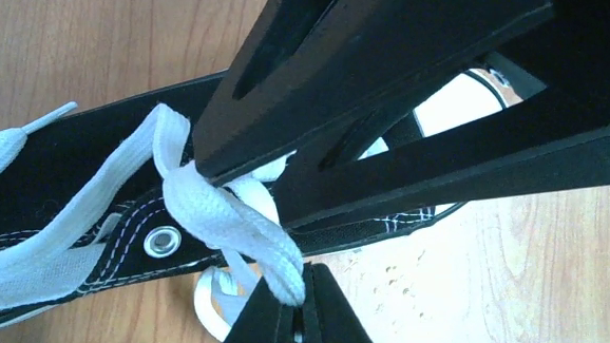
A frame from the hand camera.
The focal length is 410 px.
(1) camera to the metal eyelet distance pls
In centimeters, please.
Solution: 12.8 cm
(2) Hey, how wide's the metal eyelet (centimeters)?
Solution: 1.1 cm
